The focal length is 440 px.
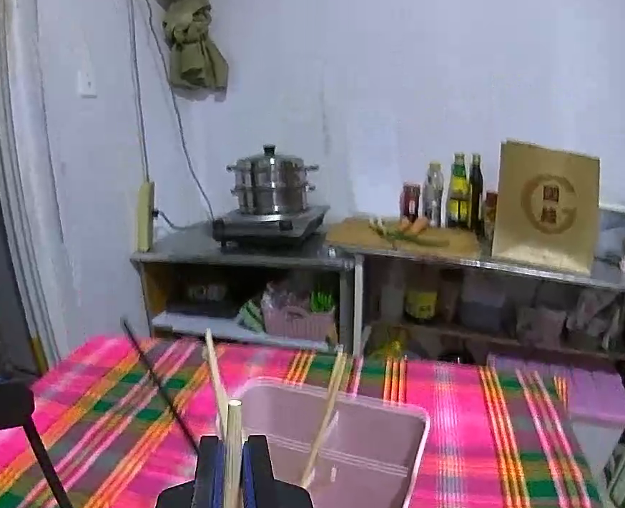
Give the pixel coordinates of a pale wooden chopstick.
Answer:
(229, 504)

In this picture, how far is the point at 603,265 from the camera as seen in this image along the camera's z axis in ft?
3.76

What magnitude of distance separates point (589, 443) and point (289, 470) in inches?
50.76

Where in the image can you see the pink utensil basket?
(367,453)

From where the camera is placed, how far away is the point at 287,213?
1.39 meters

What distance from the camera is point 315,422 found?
32.6cm

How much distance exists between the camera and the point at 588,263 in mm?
1033

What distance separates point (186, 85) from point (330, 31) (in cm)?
60.1

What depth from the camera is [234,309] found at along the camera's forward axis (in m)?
1.46

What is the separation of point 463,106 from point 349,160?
1.561 feet

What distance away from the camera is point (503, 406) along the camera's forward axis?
525mm

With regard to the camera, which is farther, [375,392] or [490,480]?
[375,392]

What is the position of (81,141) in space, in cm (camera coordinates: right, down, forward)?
(-66.0, -36.3, 115.4)

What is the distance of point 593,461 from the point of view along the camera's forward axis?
111.7 cm

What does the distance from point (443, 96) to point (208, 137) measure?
926 millimetres

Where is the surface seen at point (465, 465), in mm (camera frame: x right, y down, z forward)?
(177, 218, 422)

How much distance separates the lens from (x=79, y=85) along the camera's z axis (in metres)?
1.13

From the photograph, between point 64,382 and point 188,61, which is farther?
point 188,61

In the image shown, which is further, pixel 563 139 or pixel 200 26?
pixel 200 26
